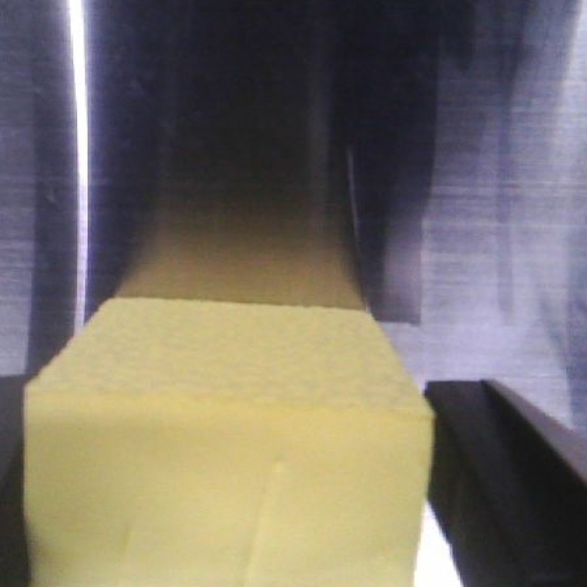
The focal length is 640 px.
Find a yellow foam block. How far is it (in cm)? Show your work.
Position in the image: (217, 443)
Endpoints: (25, 442), (430, 442)
Size in the image = 430 − 25 = 405 px
Actual size ≈ 5.1 cm
Distance from the camera = focal length × actual size ÷ size in the image = 640 × 5.1 ÷ 405 = 8.1 cm
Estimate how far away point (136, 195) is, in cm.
15.0
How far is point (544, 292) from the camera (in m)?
0.148
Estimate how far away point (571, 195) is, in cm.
14.4
